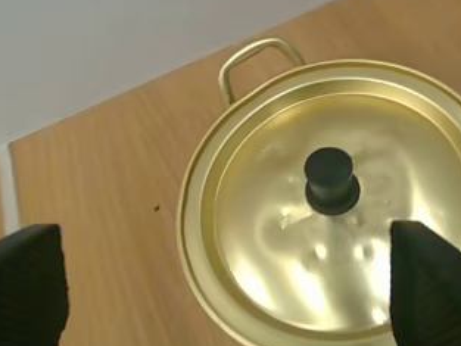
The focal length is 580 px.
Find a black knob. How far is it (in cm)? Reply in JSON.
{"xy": [332, 180], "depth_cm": 26.7}
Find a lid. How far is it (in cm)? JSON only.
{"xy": [395, 180], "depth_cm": 28.8}
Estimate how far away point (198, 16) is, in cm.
43.9
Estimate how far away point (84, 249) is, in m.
0.388
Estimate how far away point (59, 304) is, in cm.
11.6
